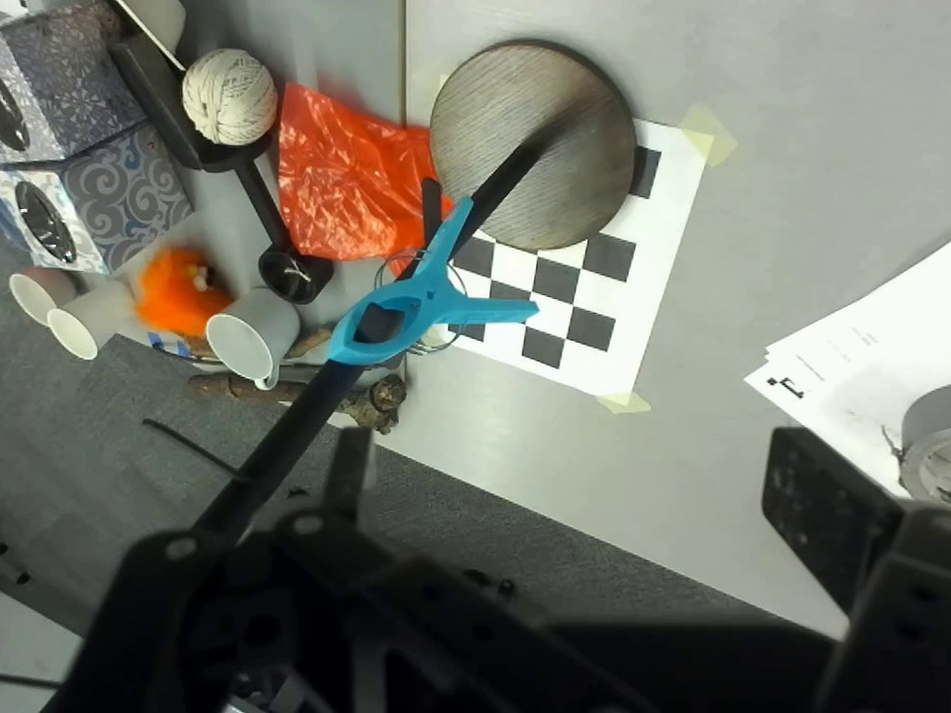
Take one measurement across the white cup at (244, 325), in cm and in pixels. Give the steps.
Actual size ~ 8.2 cm
Edge pixels: (222, 311), (285, 352)
Size in the image = sqrt((285 - 222)**2 + (352 - 311)**2) = 75 px
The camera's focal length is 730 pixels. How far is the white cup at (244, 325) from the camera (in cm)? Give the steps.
Distance = focal length * actual size / size in the image = 730 * 8.2 / 75 = 79.8 cm
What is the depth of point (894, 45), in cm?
44.4
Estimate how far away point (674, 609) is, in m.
2.17
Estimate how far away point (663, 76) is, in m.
0.51
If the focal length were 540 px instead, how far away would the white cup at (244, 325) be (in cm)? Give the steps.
Distance = focal length * actual size / size in the image = 540 * 8.2 / 75 = 59.0 cm
